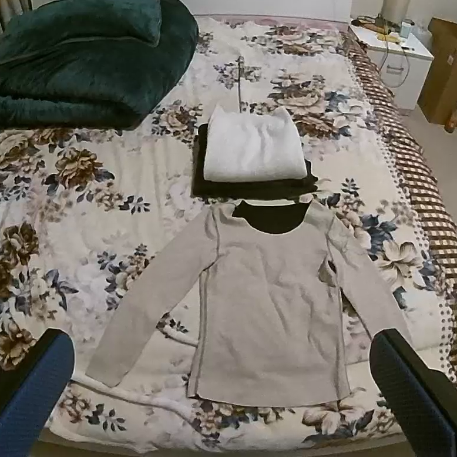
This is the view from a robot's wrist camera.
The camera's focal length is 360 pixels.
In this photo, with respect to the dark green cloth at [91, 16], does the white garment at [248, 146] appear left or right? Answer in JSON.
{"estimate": "right"}
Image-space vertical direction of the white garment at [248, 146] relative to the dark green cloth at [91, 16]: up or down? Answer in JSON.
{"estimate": "down"}
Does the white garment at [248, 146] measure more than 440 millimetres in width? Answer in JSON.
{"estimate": false}
